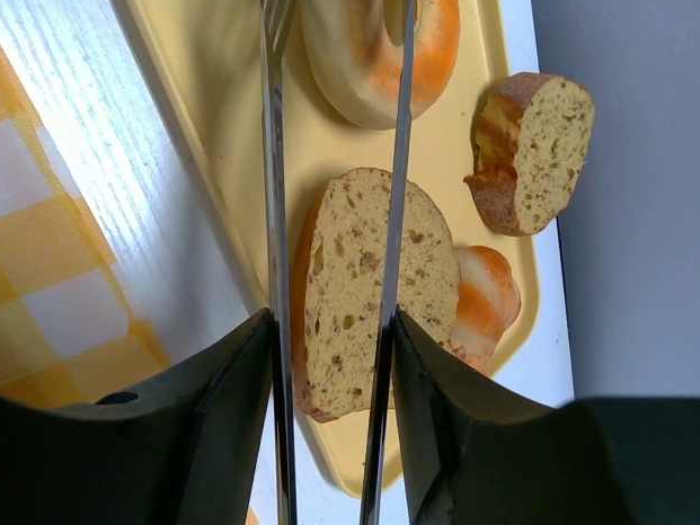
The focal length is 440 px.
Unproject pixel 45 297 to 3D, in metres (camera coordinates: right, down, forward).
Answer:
(-0.101, 0.012, 0.144)

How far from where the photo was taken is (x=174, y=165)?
177mm

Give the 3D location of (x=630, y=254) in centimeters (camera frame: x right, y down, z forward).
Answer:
(24.8, -0.7, 38.6)

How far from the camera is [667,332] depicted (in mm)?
387

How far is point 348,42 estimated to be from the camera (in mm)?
180

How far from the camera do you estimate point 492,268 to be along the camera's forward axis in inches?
10.37

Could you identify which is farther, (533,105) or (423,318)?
(533,105)

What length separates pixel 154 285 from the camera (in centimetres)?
17.6

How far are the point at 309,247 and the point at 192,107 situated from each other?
0.240ft

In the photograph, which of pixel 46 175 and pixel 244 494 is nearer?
pixel 244 494

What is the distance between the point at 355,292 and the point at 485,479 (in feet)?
0.476

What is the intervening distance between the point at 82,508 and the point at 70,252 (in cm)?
11.9

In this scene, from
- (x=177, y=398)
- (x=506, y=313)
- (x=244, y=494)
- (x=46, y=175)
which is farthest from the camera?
(x=506, y=313)

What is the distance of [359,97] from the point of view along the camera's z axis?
0.191 metres

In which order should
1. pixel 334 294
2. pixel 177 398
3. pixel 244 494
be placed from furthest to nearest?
pixel 334 294
pixel 244 494
pixel 177 398

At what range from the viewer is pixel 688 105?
0.306 metres

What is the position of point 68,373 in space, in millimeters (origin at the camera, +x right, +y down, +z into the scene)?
(-98, 39, 152)

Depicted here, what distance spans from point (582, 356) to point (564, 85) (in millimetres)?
302

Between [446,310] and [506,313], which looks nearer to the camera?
[446,310]

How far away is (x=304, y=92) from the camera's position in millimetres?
209

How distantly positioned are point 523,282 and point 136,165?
0.296 m

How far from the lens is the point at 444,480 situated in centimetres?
6.6

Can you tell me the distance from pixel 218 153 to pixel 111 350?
87 mm
